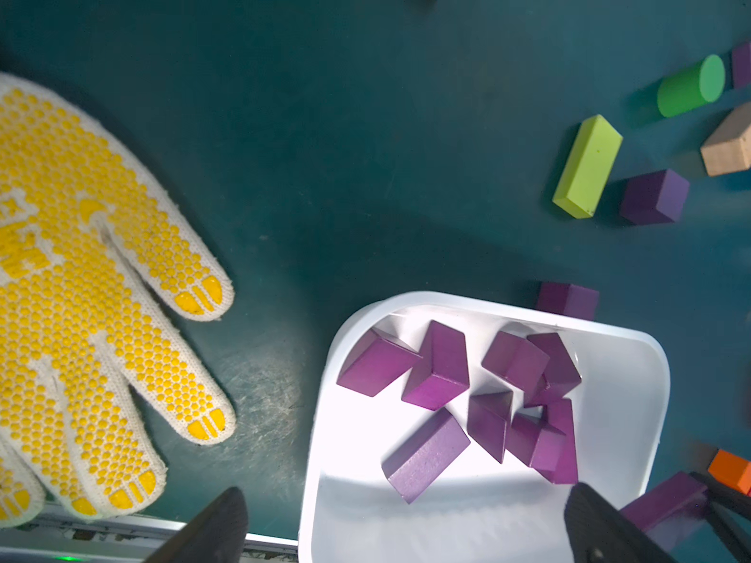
How far away from the fingertips is the yellow-dotted glove at [51, 278]? Tell me briefly.
Close to 18.3 cm.
